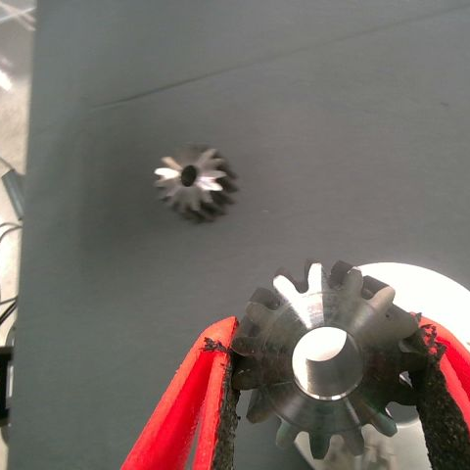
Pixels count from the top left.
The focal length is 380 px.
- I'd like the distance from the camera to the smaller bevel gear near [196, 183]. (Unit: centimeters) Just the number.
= 24.7
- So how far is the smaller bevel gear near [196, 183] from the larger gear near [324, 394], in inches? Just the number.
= 7.6
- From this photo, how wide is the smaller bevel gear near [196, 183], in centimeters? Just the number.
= 4.9
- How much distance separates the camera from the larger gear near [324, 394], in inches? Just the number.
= 3.1
